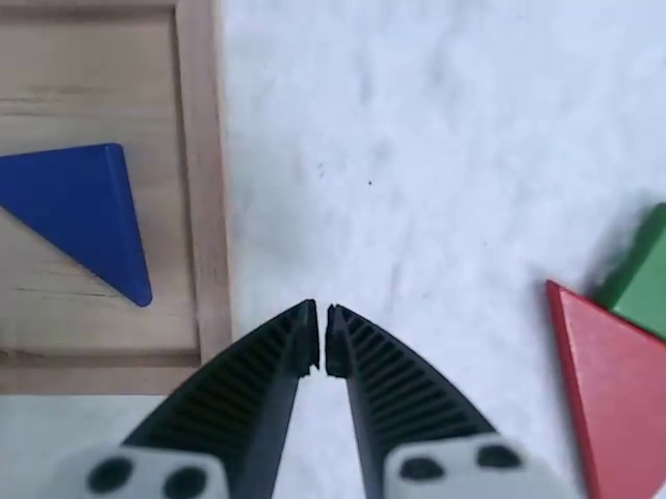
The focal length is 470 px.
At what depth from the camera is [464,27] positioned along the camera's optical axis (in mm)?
132

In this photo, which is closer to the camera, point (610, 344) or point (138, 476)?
point (138, 476)

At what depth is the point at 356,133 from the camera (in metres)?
0.138

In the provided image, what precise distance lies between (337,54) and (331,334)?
7.8 centimetres

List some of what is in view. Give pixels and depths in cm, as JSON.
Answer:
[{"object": "red triangle", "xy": [614, 395], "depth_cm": 14.4}, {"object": "tray", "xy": [199, 156], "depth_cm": 13.6}]

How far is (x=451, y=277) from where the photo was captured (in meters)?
0.147

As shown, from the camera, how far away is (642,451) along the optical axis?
14.8 cm

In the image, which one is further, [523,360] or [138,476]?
[523,360]

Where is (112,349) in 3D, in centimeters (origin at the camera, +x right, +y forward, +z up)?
(-7.3, 14.9, -3.2)

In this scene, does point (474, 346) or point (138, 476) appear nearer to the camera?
point (138, 476)

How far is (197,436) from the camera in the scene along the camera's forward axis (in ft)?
0.272

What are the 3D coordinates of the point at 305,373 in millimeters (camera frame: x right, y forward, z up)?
(-10, 120, -32)

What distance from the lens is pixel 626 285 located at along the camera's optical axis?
0.447ft

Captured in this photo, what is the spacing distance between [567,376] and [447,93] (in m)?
0.095

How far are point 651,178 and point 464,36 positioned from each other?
0.071 meters

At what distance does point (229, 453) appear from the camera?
0.080 m

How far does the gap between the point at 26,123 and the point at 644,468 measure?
216 millimetres

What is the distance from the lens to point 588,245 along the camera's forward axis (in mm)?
146
